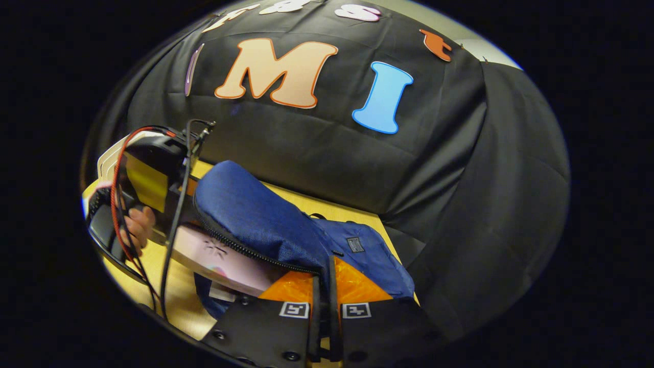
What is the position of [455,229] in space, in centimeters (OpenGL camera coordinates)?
(57.4, -20.7, -53.6)

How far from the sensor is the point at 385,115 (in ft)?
1.452

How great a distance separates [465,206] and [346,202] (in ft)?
1.779

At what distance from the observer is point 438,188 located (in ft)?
1.855

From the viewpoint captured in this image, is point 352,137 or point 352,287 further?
point 352,137

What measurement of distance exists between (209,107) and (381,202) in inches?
30.18

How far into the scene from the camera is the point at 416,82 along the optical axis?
38.5 cm

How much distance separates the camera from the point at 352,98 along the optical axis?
0.419 meters

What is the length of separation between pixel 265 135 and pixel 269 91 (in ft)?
0.547

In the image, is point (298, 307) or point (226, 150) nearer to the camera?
point (298, 307)

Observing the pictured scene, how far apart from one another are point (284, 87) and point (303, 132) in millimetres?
179

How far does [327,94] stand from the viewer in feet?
1.350

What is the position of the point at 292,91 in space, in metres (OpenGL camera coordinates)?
(-0.104, 0.331, -0.400)

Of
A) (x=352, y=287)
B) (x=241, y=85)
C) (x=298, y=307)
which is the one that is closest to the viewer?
(x=298, y=307)

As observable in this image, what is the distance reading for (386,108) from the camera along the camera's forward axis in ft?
1.418

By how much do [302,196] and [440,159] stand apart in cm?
55.2

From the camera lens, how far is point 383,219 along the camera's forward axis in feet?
2.088

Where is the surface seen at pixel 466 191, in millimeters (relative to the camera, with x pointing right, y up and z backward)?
(614, -15, -521)

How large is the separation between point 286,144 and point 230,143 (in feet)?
0.687

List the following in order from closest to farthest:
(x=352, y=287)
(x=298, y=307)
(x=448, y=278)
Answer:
(x=298, y=307) < (x=352, y=287) < (x=448, y=278)

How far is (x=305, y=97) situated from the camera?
16.24 inches

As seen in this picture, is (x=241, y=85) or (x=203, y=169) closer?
(x=241, y=85)

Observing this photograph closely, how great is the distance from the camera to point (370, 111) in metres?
0.437
